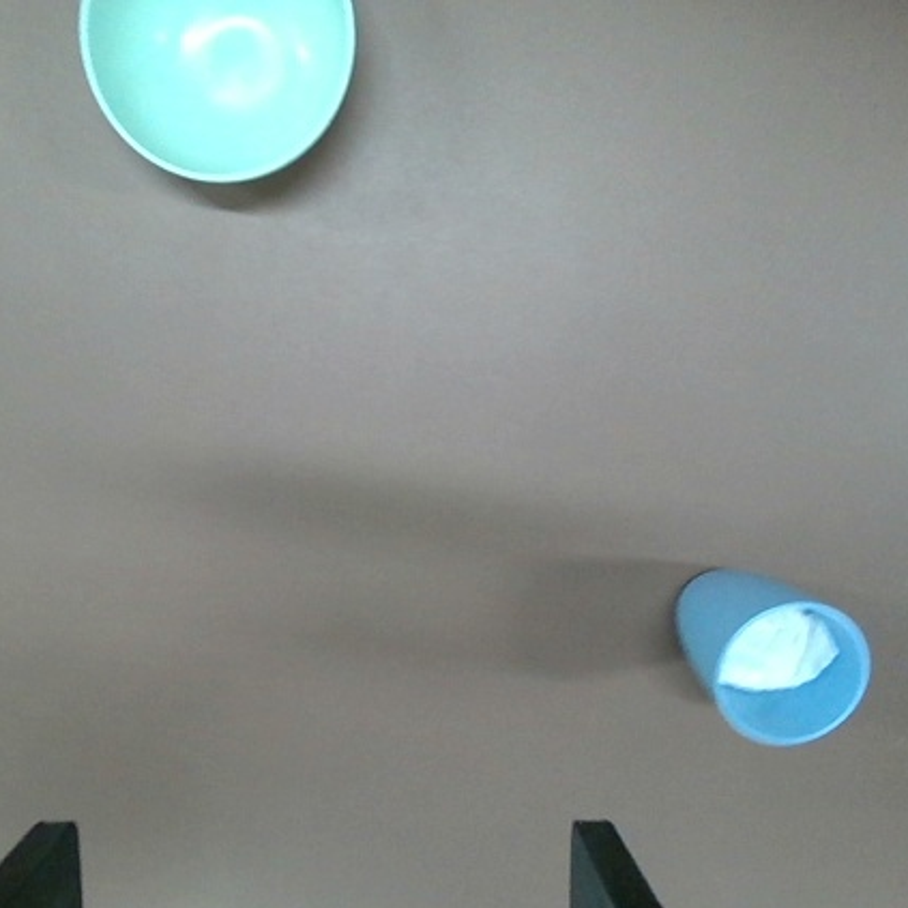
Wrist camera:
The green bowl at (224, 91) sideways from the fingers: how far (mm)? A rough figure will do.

left 76

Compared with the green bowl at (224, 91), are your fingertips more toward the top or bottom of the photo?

bottom

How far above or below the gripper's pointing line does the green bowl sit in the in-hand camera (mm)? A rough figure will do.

up 273

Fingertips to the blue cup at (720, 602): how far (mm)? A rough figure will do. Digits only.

359

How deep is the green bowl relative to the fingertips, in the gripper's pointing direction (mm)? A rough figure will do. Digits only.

314

